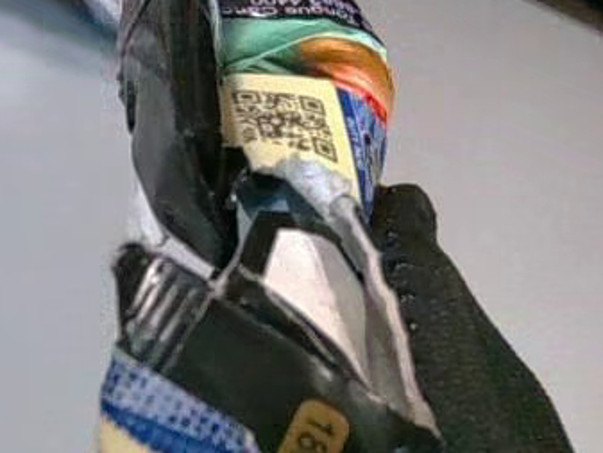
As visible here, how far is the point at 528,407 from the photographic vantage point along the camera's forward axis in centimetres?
6.7

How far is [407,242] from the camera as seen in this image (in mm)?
74

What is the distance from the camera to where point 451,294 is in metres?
0.070

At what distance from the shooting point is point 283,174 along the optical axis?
63 mm

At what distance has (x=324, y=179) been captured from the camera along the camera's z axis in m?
0.065

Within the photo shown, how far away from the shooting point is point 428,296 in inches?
2.70

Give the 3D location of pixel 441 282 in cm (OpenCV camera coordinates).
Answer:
(1.3, 0.5, 7.0)

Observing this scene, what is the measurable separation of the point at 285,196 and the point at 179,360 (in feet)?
0.054

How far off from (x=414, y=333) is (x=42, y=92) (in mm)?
245

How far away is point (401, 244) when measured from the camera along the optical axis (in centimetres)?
7.3

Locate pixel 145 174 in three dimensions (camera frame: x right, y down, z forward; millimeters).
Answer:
(-15, -5, 69)

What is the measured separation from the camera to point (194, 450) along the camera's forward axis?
0.188ft

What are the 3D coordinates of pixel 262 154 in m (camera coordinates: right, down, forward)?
(-0.004, -0.007, 0.064)

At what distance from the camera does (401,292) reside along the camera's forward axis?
6.8 cm
